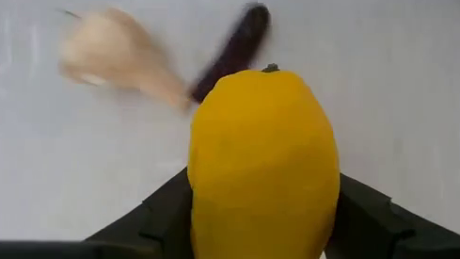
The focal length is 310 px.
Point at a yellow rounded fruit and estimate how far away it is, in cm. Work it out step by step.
Pixel: (263, 179)
Endpoints: (190, 182), (339, 182)
Size in pixels = 339 - 190 = 149 px
Actual size: about 3.9 cm
Distance from the camera = focal length * actual size / size in pixels = 310 * 3.9 / 149 = 8.1 cm
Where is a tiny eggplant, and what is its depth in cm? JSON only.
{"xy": [232, 47], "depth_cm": 15.2}
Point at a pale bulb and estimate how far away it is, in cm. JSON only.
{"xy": [115, 52], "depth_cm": 14.0}
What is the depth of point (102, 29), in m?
0.139
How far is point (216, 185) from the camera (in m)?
0.077
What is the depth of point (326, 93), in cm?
16.2
